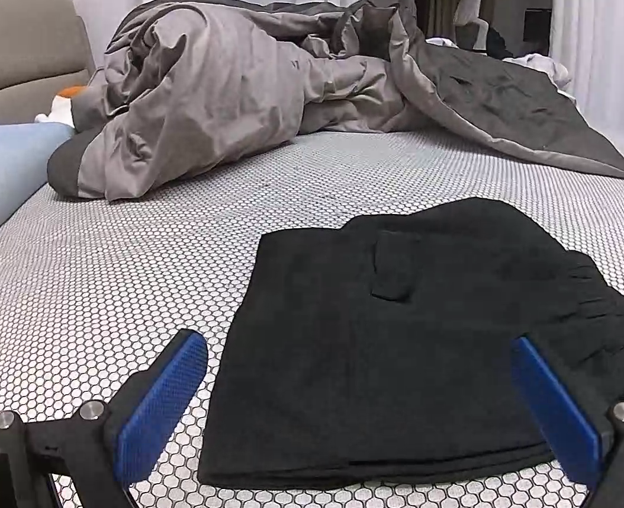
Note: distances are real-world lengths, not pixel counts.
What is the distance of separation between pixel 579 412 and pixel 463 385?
160mm

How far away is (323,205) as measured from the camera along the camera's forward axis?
541mm

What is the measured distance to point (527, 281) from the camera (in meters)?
0.277

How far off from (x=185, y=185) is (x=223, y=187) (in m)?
0.076

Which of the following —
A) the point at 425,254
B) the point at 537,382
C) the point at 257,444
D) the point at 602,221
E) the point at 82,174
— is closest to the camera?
the point at 537,382

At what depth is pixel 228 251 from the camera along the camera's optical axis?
0.444m

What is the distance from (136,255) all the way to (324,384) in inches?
12.79

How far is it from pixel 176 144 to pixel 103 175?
0.569 feet

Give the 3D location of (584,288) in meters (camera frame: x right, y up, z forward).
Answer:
(0.232, -0.035, 0.248)

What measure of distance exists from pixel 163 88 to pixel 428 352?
509 millimetres

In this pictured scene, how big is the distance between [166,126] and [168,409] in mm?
507

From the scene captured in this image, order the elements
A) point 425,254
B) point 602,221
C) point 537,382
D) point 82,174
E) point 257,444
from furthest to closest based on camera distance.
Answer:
point 82,174 → point 602,221 → point 425,254 → point 257,444 → point 537,382

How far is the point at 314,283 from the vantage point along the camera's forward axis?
31.4 centimetres

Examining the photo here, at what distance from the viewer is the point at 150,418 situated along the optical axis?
7.7 centimetres

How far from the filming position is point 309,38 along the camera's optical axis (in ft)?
2.668

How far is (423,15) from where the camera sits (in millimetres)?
3237

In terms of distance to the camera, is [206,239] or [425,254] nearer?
[425,254]

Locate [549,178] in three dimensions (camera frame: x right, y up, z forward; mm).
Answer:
(462, 144, 588)

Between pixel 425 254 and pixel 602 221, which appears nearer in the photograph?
pixel 425 254

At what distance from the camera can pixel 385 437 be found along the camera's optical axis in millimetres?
190

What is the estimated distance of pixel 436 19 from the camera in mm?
3229

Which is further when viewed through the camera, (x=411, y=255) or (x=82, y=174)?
(x=82, y=174)

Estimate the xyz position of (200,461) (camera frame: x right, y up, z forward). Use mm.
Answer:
(-72, -127, 190)
